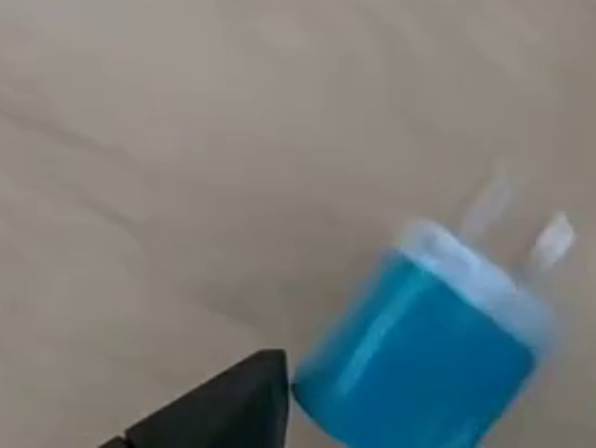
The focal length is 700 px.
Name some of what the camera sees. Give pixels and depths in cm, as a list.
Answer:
- blue plug adapter [420,369]: 10.6 cm

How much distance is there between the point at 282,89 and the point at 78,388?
65mm

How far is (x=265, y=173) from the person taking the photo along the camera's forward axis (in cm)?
13.1

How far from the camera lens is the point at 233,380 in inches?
3.67

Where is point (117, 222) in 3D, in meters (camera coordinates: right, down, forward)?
(-0.032, 0.000, 0.129)

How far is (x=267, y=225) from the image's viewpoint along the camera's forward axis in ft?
0.428

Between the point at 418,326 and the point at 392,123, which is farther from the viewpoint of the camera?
the point at 392,123

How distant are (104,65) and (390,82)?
0.169 feet

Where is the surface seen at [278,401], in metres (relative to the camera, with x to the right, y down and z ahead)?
(-0.003, 0.025, 0.100)

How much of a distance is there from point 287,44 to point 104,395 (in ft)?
0.235

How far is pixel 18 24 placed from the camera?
0.425 ft

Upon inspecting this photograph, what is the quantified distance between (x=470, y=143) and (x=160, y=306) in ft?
0.215

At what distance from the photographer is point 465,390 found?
0.348 ft

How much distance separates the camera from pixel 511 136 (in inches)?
5.24

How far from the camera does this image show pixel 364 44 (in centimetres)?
13.2

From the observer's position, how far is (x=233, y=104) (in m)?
0.131

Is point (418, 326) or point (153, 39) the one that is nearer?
point (418, 326)
